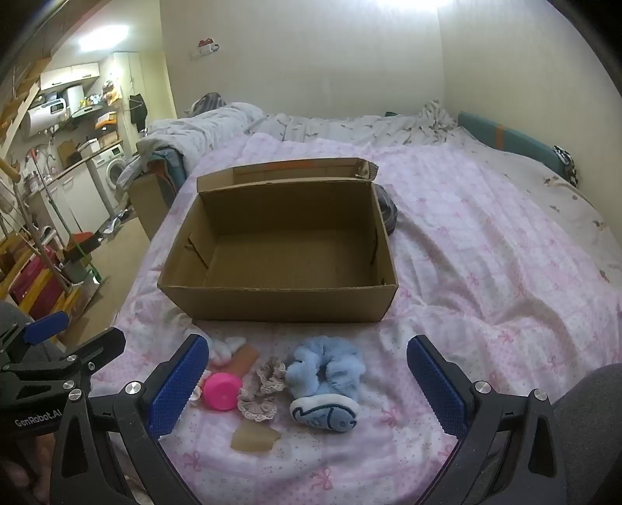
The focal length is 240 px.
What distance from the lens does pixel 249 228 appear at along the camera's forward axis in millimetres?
422

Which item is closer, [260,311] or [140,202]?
[260,311]

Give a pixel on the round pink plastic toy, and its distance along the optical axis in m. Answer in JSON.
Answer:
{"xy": [221, 390], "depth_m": 0.217}

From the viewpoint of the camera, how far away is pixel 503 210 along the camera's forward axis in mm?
454

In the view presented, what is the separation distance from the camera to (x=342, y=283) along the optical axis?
353mm

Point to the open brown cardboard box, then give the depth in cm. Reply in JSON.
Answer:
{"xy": [280, 241], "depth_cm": 41.3}

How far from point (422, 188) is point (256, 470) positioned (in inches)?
26.36

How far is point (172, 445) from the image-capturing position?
0.564 ft

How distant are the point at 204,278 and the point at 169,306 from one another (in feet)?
0.252

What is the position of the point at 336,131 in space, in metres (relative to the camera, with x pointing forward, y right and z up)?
(1.020, 0.134, 0.671)

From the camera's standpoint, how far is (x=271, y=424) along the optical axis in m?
0.209

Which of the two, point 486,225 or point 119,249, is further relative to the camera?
point 119,249

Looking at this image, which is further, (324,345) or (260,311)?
(260,311)

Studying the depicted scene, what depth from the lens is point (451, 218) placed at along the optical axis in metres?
0.437

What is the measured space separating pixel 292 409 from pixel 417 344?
157mm

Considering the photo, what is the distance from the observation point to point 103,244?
1622mm

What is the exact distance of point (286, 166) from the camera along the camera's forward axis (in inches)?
19.62

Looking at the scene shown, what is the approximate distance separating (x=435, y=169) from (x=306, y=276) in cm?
61.8

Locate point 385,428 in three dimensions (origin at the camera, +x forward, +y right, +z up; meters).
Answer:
(0.193, 0.076, -0.160)
